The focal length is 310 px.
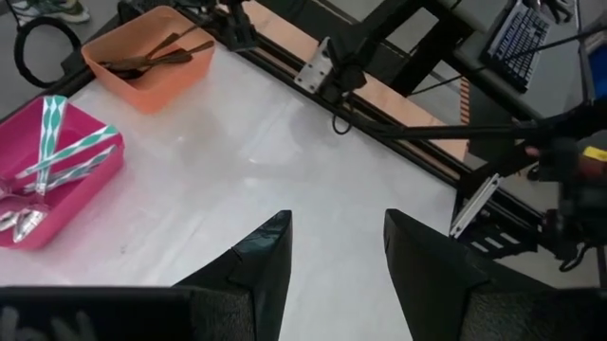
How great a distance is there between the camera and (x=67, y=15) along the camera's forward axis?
1.51m

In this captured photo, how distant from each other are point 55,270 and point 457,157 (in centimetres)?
77.9

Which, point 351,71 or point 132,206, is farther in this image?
point 351,71

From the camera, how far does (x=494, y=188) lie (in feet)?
2.05

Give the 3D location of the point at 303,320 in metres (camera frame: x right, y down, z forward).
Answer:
(-0.005, 0.224, 0.464)

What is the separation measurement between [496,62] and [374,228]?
0.63m

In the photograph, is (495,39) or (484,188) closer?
(484,188)

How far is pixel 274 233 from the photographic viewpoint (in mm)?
85

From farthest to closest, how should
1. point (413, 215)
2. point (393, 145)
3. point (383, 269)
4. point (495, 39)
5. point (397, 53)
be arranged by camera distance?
point (397, 53)
point (495, 39)
point (393, 145)
point (413, 215)
point (383, 269)

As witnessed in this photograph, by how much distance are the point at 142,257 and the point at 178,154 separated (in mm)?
173

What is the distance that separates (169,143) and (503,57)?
0.89 metres

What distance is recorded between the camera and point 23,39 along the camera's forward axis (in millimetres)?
1125

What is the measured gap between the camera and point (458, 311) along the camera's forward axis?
0.06 metres

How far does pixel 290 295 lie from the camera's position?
0.47 metres

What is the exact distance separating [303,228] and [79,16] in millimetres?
1757

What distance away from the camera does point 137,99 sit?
501 mm

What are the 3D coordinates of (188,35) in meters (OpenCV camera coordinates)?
(-0.231, -0.271, 0.598)

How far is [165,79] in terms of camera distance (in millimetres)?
562

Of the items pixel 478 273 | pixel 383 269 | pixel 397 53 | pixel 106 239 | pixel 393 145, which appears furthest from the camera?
pixel 397 53

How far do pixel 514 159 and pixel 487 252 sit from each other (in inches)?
11.84

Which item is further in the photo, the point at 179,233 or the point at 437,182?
the point at 437,182

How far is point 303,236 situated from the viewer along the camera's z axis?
1.717 feet

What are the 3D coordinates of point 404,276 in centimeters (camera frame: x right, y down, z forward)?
(2.8, 2.9, 8.7)
